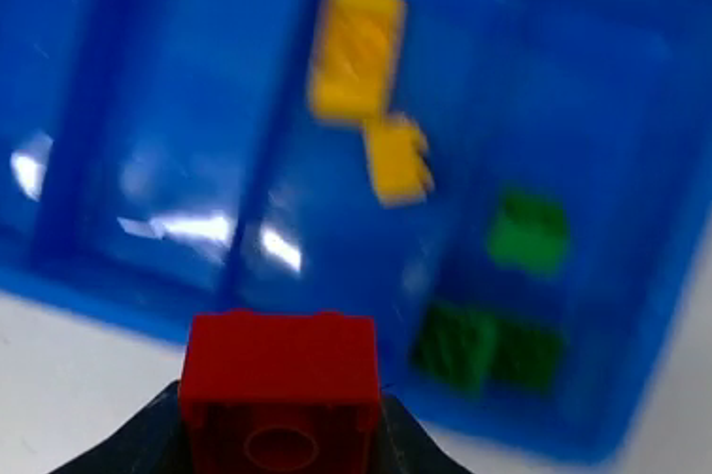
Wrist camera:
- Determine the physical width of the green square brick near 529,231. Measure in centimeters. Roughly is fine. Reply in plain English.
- Edge to edge, the green square brick near 529,231 spans 3 cm.
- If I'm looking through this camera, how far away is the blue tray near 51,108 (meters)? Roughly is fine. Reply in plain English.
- Seen from the camera, the blue tray near 51,108 lies at a depth of 0.35 m.
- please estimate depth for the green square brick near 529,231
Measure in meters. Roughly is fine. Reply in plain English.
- The green square brick near 529,231 lies at roughly 0.33 m from the camera.
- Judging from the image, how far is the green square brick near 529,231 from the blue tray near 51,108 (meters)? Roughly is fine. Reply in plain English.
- distance from the green square brick near 529,231 to the blue tray near 51,108 is roughly 0.23 m
